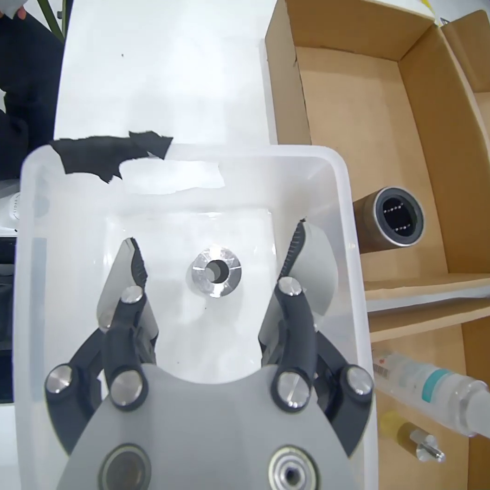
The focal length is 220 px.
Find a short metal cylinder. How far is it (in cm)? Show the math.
Location: (381, 232)
Edge pixels: (384, 188), (393, 248)
Size in pixels = √((393 − 384)² + (248 − 188)²) = 61 px
Real size ≈ 4.9 cm
Distance from the camera = focal length × real size ÷ size in pixels = 220 × 4.9 ÷ 61 = 17.7 cm
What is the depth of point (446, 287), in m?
0.17
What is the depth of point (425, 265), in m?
0.24
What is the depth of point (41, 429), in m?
0.11
